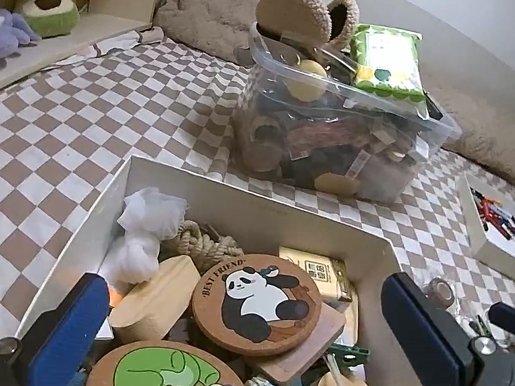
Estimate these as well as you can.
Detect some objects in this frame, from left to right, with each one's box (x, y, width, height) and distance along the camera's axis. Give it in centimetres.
1. wooden block: [109, 256, 92, 87], 20.8 cm
2. beige rope bundle: [161, 220, 83, 54], 27.7 cm
3. round panda coaster: [192, 254, 130, 102], 22.8 cm
4. clear plastic storage bin: [234, 24, 227, 179], 47.9 cm
5. wooden block: [247, 305, 99, 80], 19.5 cm
6. green wipes package: [351, 24, 74, 79], 43.6 cm

